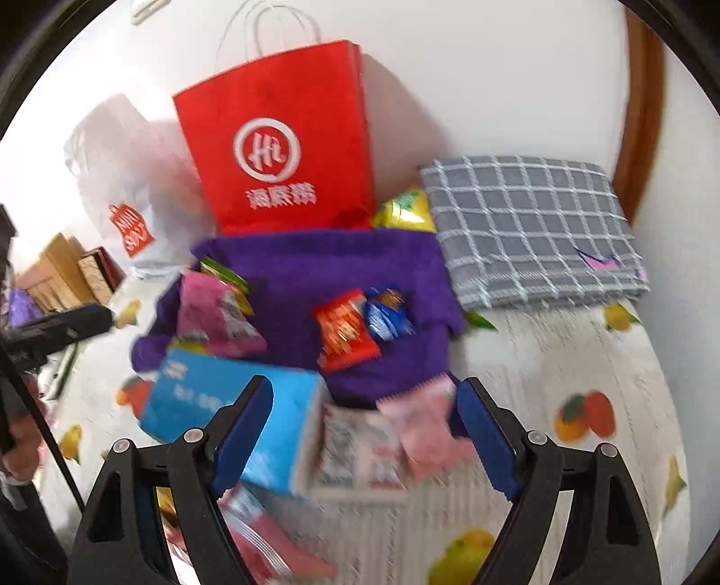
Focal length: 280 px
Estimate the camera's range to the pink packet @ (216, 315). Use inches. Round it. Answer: 9 inches
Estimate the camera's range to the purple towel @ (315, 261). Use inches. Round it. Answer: 14 inches
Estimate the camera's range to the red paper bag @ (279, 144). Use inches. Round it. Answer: 11 inches
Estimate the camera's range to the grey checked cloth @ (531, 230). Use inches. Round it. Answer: 12 inches
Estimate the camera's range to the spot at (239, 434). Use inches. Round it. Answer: 3 inches
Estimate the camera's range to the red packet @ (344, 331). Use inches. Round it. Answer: 10 inches
